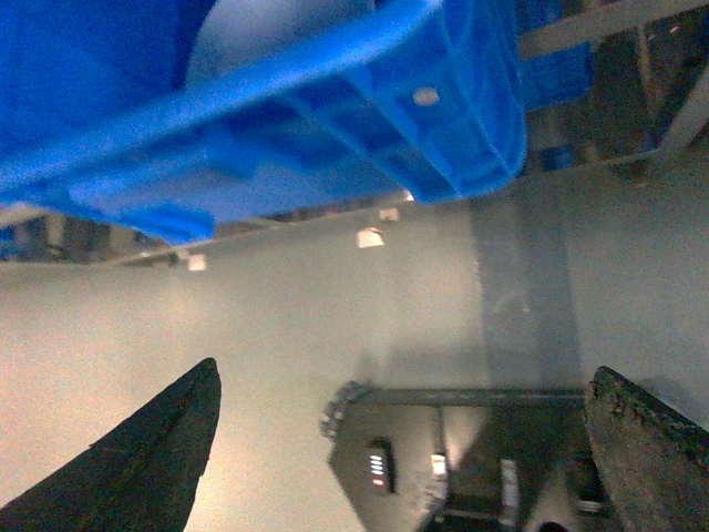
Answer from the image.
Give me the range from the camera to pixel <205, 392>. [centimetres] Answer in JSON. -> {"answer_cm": 8.7}
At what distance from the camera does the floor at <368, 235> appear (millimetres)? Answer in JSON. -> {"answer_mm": 1039}
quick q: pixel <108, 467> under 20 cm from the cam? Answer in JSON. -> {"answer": true}
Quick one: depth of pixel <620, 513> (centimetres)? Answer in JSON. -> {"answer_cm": 8.7}
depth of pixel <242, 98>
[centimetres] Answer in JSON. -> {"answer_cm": 17.6}
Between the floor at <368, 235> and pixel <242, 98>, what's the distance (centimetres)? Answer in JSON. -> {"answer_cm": 86.6}
